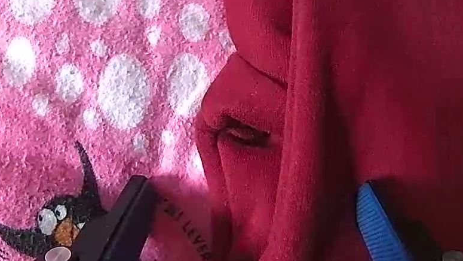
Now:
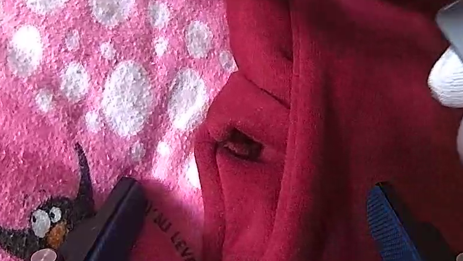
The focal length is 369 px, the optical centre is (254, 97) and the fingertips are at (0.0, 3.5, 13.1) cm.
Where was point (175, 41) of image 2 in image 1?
[168, 27]
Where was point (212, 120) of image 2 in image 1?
[207, 107]
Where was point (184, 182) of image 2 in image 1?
[192, 170]
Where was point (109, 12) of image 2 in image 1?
[97, 10]
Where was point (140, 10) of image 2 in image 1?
[129, 2]
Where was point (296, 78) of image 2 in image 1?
[293, 58]
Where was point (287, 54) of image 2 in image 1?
[285, 31]
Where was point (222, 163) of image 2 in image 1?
[224, 150]
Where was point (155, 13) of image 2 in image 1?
[144, 3]
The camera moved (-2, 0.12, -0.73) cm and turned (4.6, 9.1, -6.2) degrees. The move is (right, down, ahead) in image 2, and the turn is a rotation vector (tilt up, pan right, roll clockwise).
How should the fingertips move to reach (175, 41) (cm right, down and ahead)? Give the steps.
In image 1: (168, 27)
Lens distortion: small
Corrected for the turn = (168, 27) rotated by (-4.6, -9.1, 6.2) degrees = (112, 42)
Shift in x = 112 - 175 = -63 px
Pixels from centre = 112 - 254 = -142 px
Depth = (focal length · move right - pixels from centre · move ahead) / shift = (369 · (-2) - (-142) · (-0.73)) / (-63) = (-738 - 103.66) / (-63) = -841.66 / (-63) = 13.4 cm
Right of the camera = (x - centre x) · depth / focal length = (175 - 254) · 13.4 / 369 = -2.9 cm
Down from the camera = (y - centre y) · depth / focal length = (41 - 97) · 13.4 / 369 = -2.0 cm
Offset = (right, down, depth) - fingertips = (-2.9, -2.0, 13.4) - (0.0, 3.5, 13.1) = (-2.9, -5.5, 0.3) cm
Is that point where the fingertips would close? no
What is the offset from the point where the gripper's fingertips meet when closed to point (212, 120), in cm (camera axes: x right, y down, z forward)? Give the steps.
In image 1: (207, 107)
Lens distortion: small
Corrected for the turn = (207, 107) rotated by (-4.6, -9.1, 6.2) degrees = (143, 129)
Shift in x = 143 - 212 = -69 px
Pixels from centre = 143 - 254 = -111 px
Depth = (focal length · move right - pixels from centre · move ahead) / shift = (369 · (-2) - (-111) · (-0.73)) / (-69) = (-738 - 81.03) / (-69) = -819.03 / (-69) = 11.9 cm
Right of the camera = (x - centre x) · depth / focal length = (212 - 254) · 11.9 / 369 = -1.4 cm
Down from the camera = (y - centre y) · depth / focal length = (120 - 97) · 11.9 / 369 = 0.7 cm
Offset = (right, down, depth) - fingertips = (-1.4, 0.7, 11.9) - (0.0, 3.5, 13.1) = (-1.4, -2.8, -1.2) cm
Is that point where the fingertips would close? no
